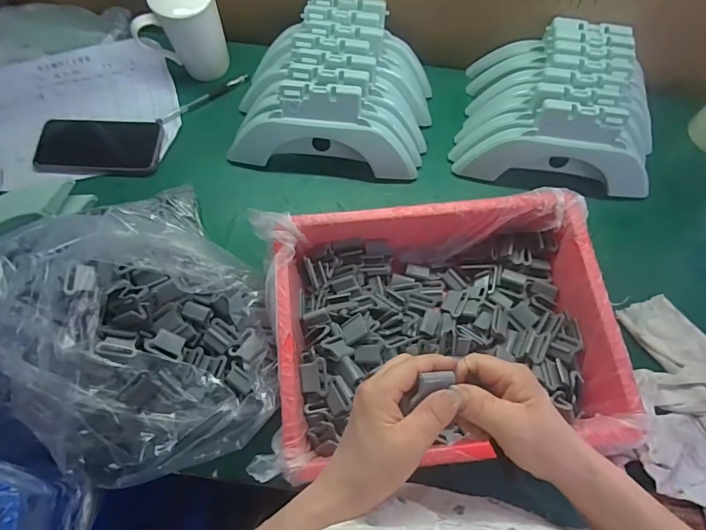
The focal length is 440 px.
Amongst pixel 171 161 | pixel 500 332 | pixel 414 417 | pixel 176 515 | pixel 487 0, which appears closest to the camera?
pixel 414 417

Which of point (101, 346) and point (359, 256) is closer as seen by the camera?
point (101, 346)

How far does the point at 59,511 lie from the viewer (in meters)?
0.41

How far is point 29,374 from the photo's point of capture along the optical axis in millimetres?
384

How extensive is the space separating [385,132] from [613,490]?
0.44 meters

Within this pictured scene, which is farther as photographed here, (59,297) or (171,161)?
(171,161)

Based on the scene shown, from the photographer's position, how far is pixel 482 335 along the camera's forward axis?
0.50 m

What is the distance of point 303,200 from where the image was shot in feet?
1.93

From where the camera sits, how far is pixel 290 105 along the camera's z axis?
1.740ft

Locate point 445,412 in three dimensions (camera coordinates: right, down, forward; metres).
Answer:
(0.064, 0.102, 0.304)

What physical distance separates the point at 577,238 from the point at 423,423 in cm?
30.3

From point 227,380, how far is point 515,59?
1.797 feet

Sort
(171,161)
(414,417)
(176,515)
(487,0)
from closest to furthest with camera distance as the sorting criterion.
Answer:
(414,417), (487,0), (171,161), (176,515)

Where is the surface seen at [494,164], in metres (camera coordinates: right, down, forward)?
(0.185, -0.132, 0.577)

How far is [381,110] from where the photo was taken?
1.832 feet

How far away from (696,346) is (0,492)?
0.71m

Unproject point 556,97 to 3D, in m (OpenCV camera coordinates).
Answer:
(0.240, -0.197, 0.523)

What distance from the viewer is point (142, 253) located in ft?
1.48

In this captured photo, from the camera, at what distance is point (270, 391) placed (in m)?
0.43

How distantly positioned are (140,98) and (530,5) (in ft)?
1.74

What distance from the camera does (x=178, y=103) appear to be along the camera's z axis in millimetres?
635

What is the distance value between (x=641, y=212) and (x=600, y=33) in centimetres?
23.0

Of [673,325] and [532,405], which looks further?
[673,325]
